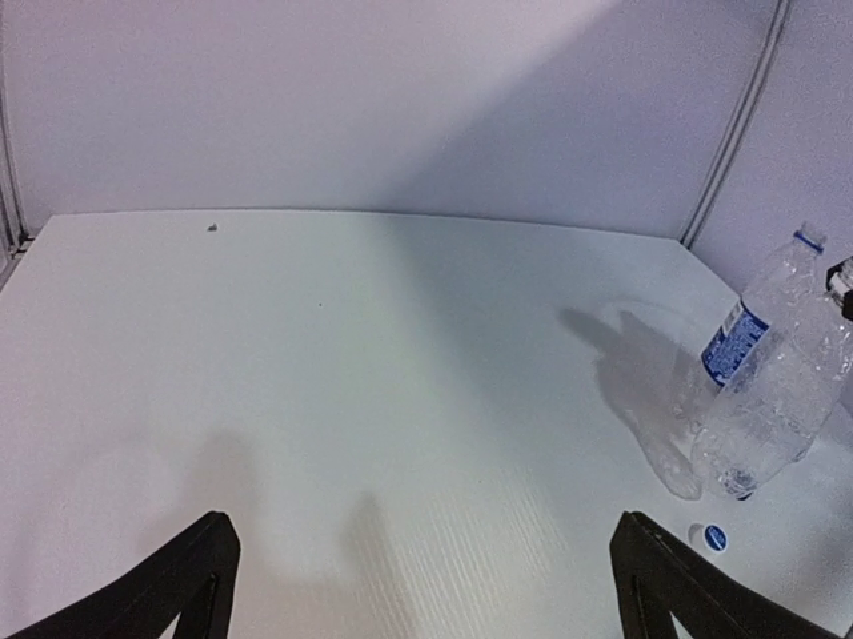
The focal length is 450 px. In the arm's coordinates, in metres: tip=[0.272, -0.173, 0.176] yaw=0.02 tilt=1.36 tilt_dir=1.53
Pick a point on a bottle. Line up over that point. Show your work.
Bottle: pixel (783, 280)
Spot straight below the gripper: below the picture
Offset right in the picture ≈ 0.307 m
Offset up in the picture ≈ 0.214 m
Picture right, in the arm's axes = (cos(yaw), sin(yaw)) = (cos(0.02), sin(0.02)) = (1.000, 0.020)
Picture up, in the arm's axes = (-sin(yaw), cos(yaw)) = (-0.020, 1.000)
Move = offset right · picture right + offset up · picture up = 0.307 · (1.000, 0.020) + 0.214 · (-0.020, 1.000) = (0.303, 0.220) m
New position = tip + move = (0.272, -0.173) + (0.303, 0.220) = (0.575, 0.047) m
Length of the move = √(0.303² + 0.220²) = 0.374 m
Lined up already (within 0.02 m)? 0.374 ≥ 0.02, so no
